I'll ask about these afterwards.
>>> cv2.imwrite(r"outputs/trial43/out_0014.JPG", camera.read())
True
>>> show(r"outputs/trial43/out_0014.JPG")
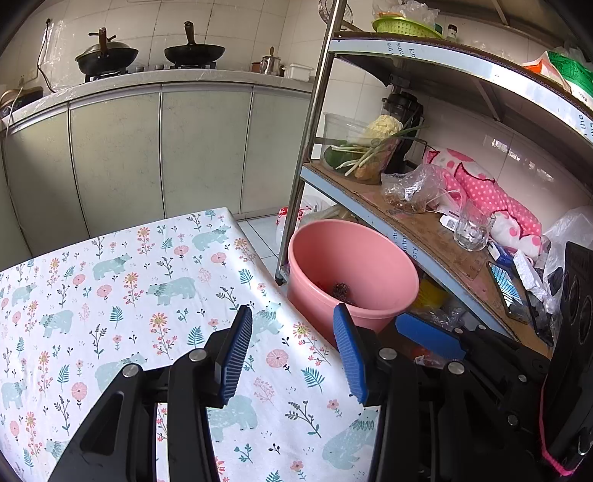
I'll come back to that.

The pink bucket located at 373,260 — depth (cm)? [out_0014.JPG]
The camera's distance to the pink bucket located at 373,260 comes out to 46.6 cm.

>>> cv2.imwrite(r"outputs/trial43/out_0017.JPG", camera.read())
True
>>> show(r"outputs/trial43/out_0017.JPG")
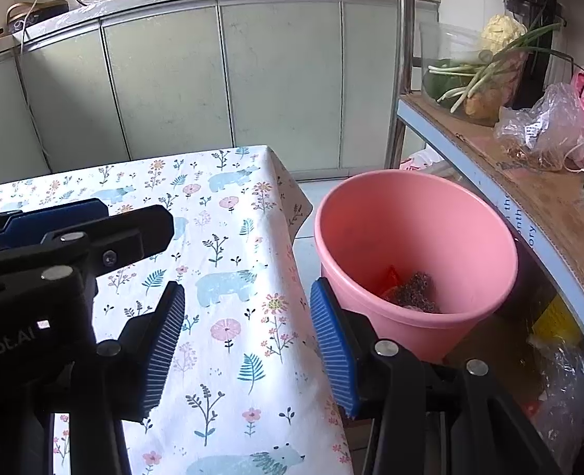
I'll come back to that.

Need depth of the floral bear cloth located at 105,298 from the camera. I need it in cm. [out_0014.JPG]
The distance between the lens and the floral bear cloth located at 105,298 is 22.0 cm.

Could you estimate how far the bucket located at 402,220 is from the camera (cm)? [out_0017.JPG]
Seen from the camera, the bucket located at 402,220 lies at a depth of 42.5 cm.

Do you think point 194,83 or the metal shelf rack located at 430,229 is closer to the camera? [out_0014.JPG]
Point 194,83 and the metal shelf rack located at 430,229 differ in depth, and the closer of them is the metal shelf rack located at 430,229.

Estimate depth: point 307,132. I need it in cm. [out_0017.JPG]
The range from the camera to point 307,132 is 112.6 cm.

